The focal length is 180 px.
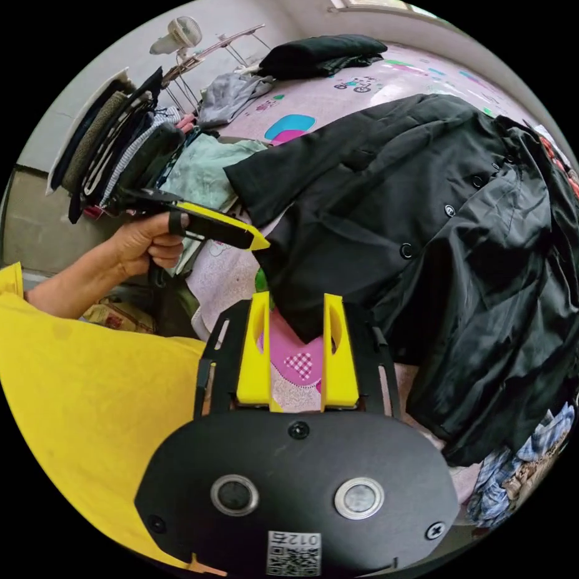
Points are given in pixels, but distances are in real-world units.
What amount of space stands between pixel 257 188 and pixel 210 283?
0.742 feet

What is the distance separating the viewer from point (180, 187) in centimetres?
38.5

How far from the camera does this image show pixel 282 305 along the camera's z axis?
0.895ft

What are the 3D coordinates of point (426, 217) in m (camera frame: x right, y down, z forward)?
(0.176, -0.095, 0.174)

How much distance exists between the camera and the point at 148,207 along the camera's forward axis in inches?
5.81

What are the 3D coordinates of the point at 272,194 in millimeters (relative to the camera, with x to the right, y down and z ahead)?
(-33, -183, 311)

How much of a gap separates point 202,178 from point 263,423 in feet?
1.55

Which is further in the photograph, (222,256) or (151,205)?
(222,256)

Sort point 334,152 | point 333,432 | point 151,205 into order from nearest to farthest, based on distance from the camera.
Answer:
point 333,432 < point 151,205 < point 334,152

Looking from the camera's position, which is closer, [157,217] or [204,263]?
[157,217]

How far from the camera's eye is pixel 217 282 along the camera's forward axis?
367mm

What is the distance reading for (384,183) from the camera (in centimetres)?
19.8

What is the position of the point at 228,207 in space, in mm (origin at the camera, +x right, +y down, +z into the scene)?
(-135, -180, 350)

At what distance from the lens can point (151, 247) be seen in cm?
17.5

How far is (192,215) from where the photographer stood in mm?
163

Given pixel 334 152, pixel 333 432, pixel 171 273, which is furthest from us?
pixel 171 273

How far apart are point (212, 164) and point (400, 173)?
0.40 metres

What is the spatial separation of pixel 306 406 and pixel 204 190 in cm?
49.6

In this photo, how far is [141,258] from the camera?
177 millimetres

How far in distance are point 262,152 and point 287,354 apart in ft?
1.33

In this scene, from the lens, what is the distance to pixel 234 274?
0.35 m

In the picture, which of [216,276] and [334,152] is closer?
[334,152]

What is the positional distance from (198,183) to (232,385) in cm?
45.3
